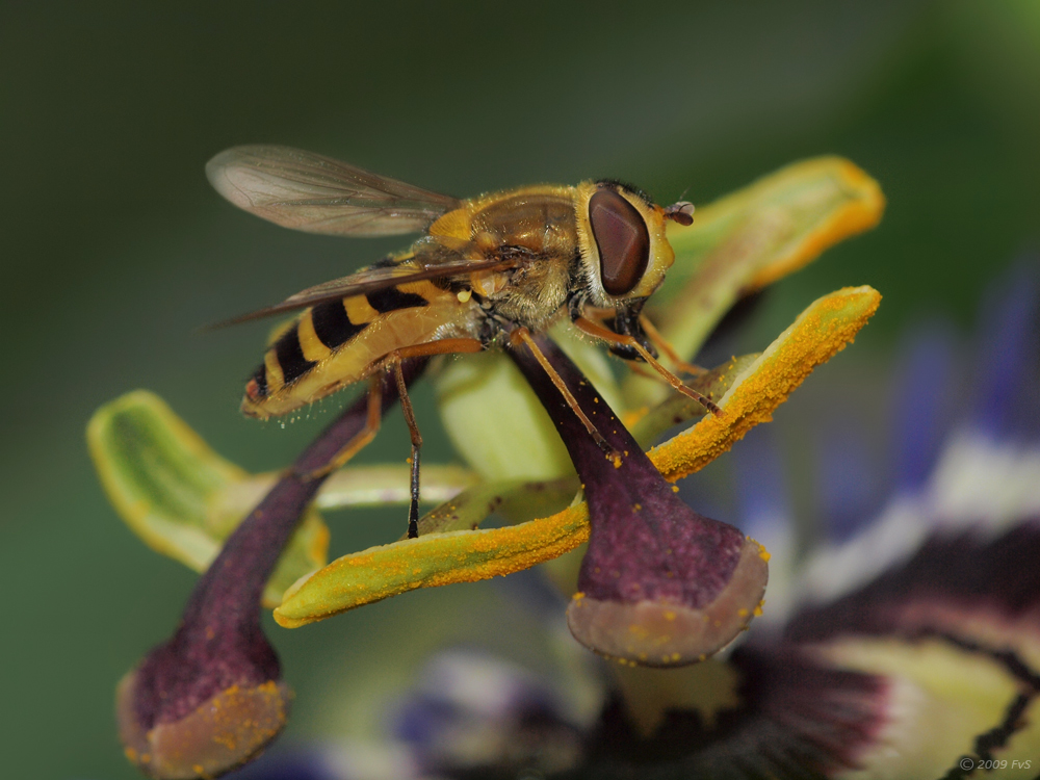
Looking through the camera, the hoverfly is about 0.05 m away.
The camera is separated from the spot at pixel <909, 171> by 0.06 m.
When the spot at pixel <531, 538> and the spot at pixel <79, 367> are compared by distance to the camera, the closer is the spot at pixel <531, 538>.
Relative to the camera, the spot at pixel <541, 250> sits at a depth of 0.05 m.
